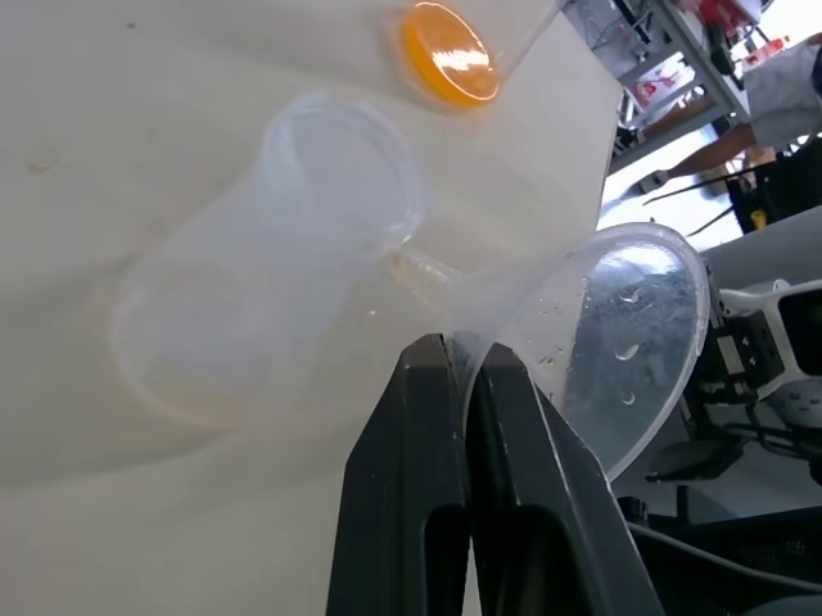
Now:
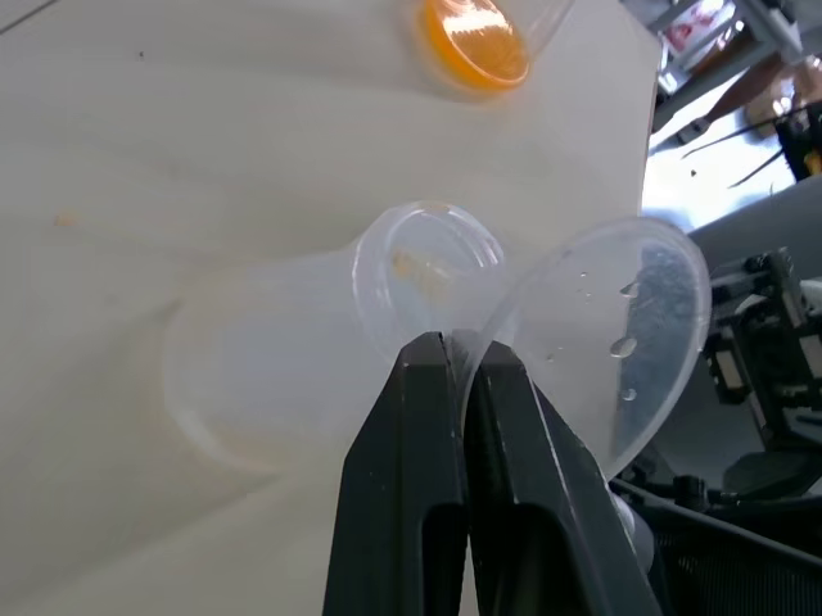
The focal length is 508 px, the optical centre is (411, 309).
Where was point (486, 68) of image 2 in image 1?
[459, 84]
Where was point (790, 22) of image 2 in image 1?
[740, 88]
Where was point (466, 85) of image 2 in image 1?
[440, 97]
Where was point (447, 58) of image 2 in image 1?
[423, 70]
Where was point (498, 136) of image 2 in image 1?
[467, 147]
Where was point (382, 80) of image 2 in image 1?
[360, 81]
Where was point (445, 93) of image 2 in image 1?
[419, 101]
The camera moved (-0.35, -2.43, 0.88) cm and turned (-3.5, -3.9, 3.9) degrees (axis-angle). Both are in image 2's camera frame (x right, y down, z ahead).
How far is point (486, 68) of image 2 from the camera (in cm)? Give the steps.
In image 1: (459, 84)
Lens distortion: small
Corrected for the turn = (459, 84) rotated by (3.5, 3.9, -3.9) degrees = (479, 40)
Shift in y = 40 - 68 = -28 px
Pixels from centre = 40 - 309 = -269 px
Depth = (focal length * move down - pixels from centre * move ahead) / shift = (508 * (-2.43) - (-269) * 0.88) / (-28) = (-1234.44 - (-236.72)) / (-28) = -997.72 / (-28) = 35.6 cm
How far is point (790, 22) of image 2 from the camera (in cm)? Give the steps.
In image 1: (740, 88)
Lens distortion: small
Corrected for the turn = (740, 88) rotated by (3.5, 3.9, -3.9) degrees = (784, 13)
Shift in y = 13 - 22 = -9 px, too small to triangulate
Estimated depth ~ 93.3 cm
